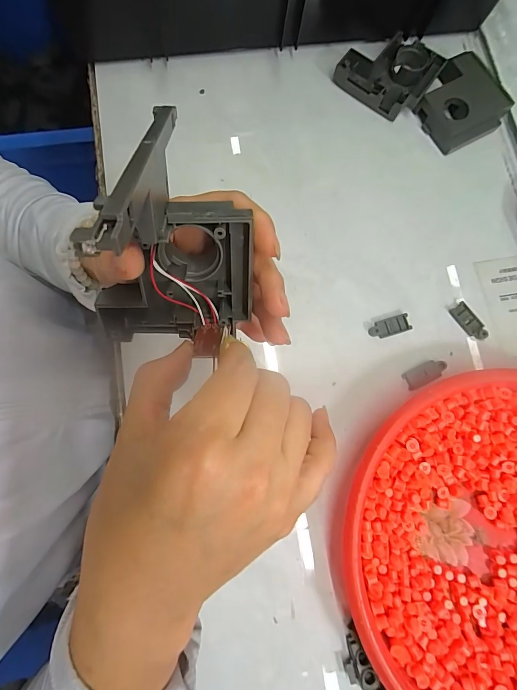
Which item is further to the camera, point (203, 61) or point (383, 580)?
point (203, 61)

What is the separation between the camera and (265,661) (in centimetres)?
27.7

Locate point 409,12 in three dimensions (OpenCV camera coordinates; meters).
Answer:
(0.142, -0.316, 0.329)

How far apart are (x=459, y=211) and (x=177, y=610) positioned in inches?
14.67

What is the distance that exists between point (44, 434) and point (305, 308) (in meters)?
0.215

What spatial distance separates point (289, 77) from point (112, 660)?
45.1cm

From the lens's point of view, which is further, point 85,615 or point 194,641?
point 194,641

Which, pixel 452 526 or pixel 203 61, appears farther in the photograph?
pixel 203 61

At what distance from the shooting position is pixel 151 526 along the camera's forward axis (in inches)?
4.91

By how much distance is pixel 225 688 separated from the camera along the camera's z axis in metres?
0.274

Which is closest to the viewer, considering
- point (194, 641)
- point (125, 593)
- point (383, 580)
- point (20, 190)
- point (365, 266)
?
point (125, 593)

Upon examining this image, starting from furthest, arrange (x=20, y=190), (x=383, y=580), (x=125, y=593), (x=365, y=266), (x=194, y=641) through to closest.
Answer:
(x=365, y=266) > (x=383, y=580) > (x=20, y=190) > (x=194, y=641) > (x=125, y=593)

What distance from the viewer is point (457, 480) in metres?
0.293

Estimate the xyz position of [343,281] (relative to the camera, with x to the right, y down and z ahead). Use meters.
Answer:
(0.076, -0.060, 0.326)

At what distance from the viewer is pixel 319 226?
0.332 meters

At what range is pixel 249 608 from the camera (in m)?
0.282

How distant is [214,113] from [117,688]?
408 millimetres

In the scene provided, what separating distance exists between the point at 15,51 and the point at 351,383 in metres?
0.935

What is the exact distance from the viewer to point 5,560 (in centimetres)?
18.8

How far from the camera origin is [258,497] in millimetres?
129

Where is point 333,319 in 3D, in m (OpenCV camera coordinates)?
(0.065, -0.025, 0.318)

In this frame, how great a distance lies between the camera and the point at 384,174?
1.128 feet

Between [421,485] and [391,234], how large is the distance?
0.215 meters
